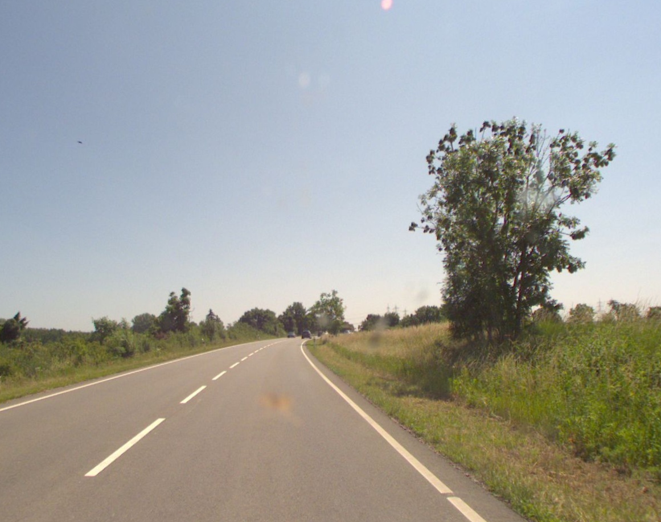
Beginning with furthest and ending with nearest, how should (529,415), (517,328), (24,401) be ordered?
(517,328), (24,401), (529,415)

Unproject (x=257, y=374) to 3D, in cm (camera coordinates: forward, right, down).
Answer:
(1884, -262, 393)

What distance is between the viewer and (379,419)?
30.3 feet

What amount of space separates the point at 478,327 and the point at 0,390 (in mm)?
15934

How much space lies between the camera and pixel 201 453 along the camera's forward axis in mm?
6394

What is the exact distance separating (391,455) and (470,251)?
1323 cm

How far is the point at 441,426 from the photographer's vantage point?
8631 millimetres

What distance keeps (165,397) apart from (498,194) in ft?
36.7

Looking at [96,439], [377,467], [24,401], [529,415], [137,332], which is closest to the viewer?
[377,467]

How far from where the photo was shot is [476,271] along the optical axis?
2101 centimetres

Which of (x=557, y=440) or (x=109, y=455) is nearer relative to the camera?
(x=109, y=455)

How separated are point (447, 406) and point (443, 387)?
2.97m

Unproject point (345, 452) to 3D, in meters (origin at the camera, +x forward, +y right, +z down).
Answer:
(6.68, 0.18, 2.34)

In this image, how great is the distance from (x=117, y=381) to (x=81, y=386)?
165 centimetres

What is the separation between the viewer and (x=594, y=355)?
11.3m

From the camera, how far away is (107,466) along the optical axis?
5.73 metres

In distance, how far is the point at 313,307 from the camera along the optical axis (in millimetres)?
64215

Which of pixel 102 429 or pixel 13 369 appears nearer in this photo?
pixel 102 429

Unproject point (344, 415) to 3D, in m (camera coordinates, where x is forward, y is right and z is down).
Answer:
(9.68, 0.22, 2.72)

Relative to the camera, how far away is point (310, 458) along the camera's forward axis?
249 inches

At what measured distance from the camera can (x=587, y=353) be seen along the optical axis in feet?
38.0

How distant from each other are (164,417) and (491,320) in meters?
13.7

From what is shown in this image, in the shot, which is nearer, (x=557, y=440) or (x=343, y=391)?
(x=557, y=440)
